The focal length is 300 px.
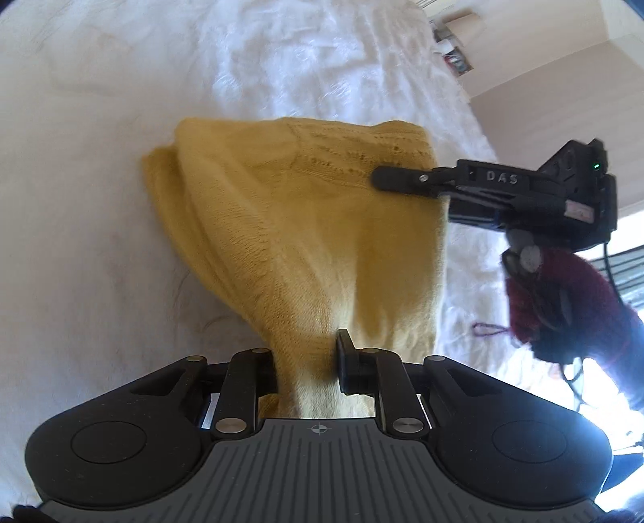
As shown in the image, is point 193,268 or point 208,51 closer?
point 193,268

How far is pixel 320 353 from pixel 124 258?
0.120 meters

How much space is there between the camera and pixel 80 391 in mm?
106

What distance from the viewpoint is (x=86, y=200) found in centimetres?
13.2

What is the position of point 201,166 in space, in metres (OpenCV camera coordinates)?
(-0.062, -0.053, 0.143)

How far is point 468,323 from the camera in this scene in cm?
40.3

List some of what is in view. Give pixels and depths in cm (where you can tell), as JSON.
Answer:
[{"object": "white embroidered bedspread", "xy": [101, 201], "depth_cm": 13.8}, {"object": "yellow knitted sweater", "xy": [306, 225]}, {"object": "red glove", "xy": [564, 298]}]

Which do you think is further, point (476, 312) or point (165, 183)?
point (476, 312)

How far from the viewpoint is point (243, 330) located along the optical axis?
18.4cm

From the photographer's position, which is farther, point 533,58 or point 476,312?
point 533,58

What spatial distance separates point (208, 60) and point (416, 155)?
20.1 centimetres

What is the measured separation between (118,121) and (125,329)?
13.6 cm

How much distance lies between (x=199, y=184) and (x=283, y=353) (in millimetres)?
92

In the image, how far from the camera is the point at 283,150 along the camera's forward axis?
0.181 m

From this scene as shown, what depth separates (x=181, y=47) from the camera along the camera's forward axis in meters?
0.191

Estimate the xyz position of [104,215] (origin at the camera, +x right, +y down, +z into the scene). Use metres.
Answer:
(-0.124, -0.030, 0.139)

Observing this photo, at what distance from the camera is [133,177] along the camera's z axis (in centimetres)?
15.5

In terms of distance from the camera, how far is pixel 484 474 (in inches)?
1.60
